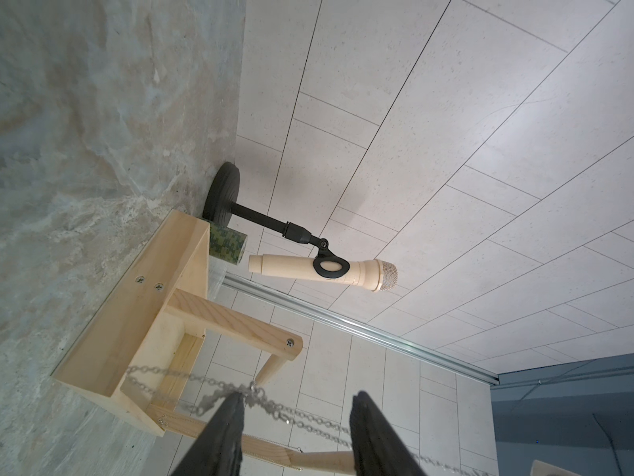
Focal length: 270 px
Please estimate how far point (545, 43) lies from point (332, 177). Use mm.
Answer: 280
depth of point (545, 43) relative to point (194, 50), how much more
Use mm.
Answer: 114
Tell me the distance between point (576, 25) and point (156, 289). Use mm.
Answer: 456
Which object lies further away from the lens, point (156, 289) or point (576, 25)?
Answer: point (576, 25)
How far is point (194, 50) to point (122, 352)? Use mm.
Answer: 202
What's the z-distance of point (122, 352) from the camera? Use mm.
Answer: 164
